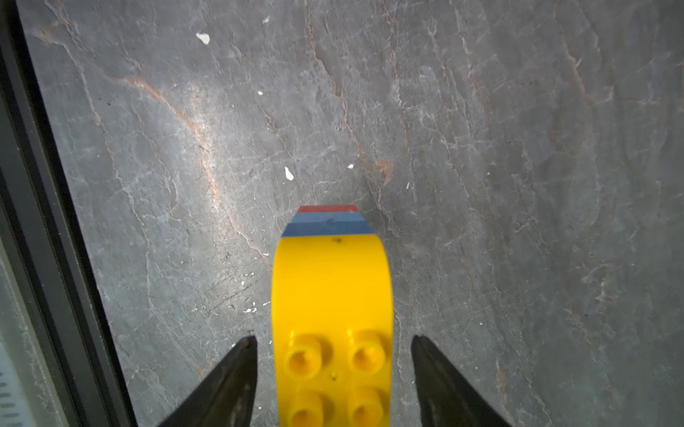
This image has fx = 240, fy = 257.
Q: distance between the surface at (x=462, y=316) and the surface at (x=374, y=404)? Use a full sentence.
The vector from the surface at (x=462, y=316) to the surface at (x=374, y=404) has a length of 211 mm.

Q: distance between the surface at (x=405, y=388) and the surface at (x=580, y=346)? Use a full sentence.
The vector from the surface at (x=405, y=388) to the surface at (x=580, y=346) has a length of 183 mm.

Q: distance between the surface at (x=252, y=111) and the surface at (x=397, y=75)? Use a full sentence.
The vector from the surface at (x=252, y=111) to the surface at (x=397, y=75) has a length of 122 mm.

